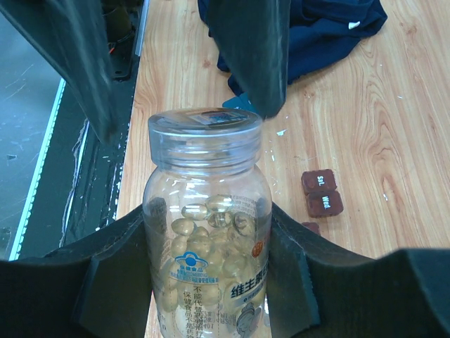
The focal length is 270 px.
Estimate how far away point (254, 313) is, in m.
0.103
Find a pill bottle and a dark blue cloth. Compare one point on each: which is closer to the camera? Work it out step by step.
Pill bottle: at (207, 205), depth ≈ 8.5 cm
Dark blue cloth: at (322, 40), depth ≈ 40.6 cm
Compare the depths: 8.5 < 40.6
Closer: pill bottle
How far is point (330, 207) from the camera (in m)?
0.326
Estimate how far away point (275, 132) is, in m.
0.396
